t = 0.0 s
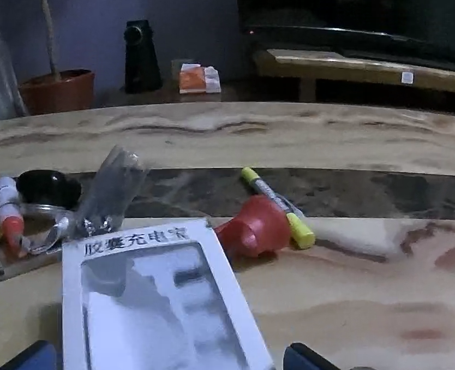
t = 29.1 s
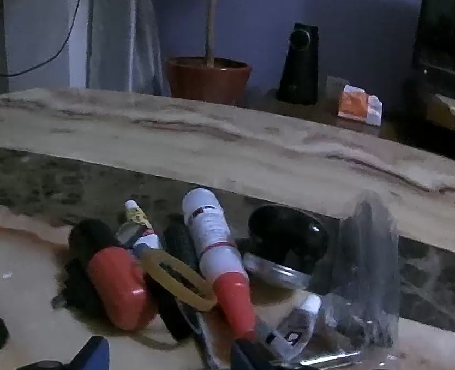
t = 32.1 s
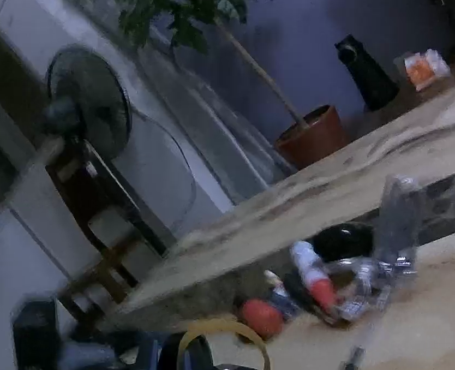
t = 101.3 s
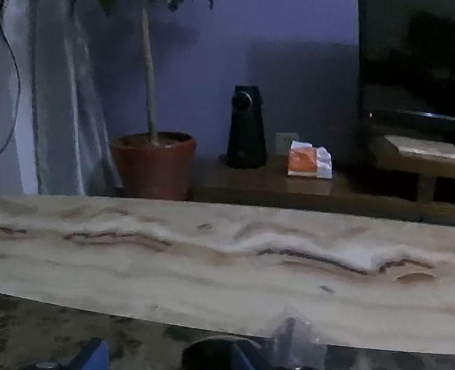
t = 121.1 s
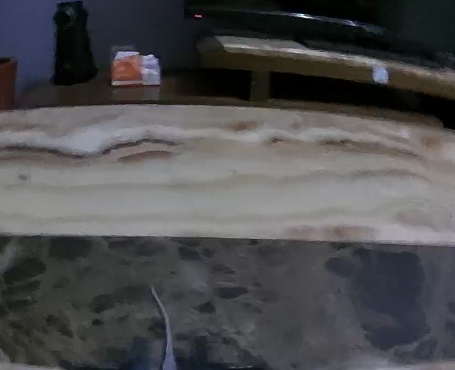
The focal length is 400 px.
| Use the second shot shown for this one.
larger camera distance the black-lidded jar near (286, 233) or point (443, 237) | Point (443, 237). |
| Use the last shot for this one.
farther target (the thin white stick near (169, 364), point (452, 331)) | Point (452, 331). |
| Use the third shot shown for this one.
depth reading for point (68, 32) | 138 centimeters. |
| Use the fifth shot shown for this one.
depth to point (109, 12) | 127 centimeters. |
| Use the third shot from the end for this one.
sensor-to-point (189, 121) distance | 148 centimeters. |
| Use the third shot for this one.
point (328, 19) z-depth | 146 centimeters. |
